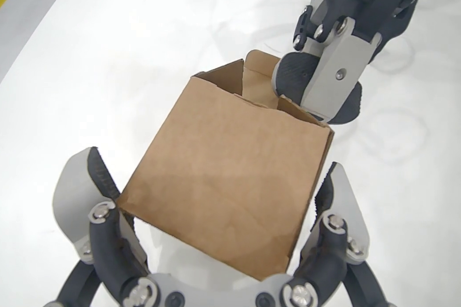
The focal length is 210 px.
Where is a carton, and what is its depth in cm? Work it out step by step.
Location: (235, 174)
Opposite edges: (161, 127), (307, 204)
Size in pixels = √((307 − 161)² + (204 − 127)²) = 165 px
Physical size ≈ 8.1 cm
Distance from the camera = focal length × physical size ÷ size in pixels = 210 × 8.1 ÷ 165 = 10.3 cm
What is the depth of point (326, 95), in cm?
11.6
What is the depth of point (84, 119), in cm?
20.6
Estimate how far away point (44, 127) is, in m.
0.204
